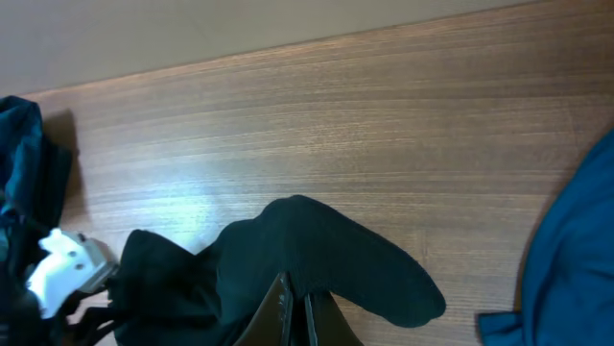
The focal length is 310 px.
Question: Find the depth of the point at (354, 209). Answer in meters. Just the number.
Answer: 0.394

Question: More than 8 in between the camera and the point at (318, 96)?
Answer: yes

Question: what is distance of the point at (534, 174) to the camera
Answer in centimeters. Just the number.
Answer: 34.9

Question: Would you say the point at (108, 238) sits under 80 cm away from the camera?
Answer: yes

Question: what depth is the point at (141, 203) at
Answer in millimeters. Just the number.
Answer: 484

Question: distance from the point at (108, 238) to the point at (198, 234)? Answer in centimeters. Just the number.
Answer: 16.0

